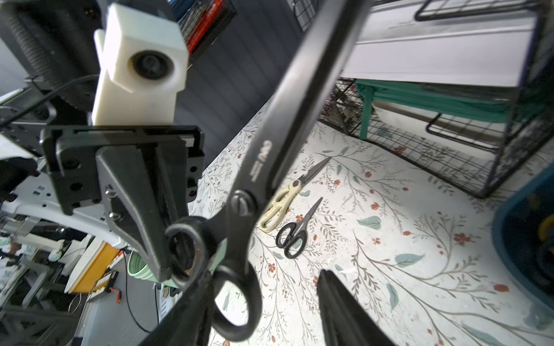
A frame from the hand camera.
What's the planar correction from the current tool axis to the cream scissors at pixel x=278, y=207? right 11 mm and down 156 mm
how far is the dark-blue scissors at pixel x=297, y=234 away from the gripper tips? about 259 mm
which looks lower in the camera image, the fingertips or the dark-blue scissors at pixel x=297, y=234 the fingertips
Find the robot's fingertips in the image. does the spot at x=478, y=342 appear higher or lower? lower
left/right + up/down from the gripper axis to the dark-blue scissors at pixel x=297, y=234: right 43 mm and down 161 mm
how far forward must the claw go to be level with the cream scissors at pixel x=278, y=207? about 267 mm
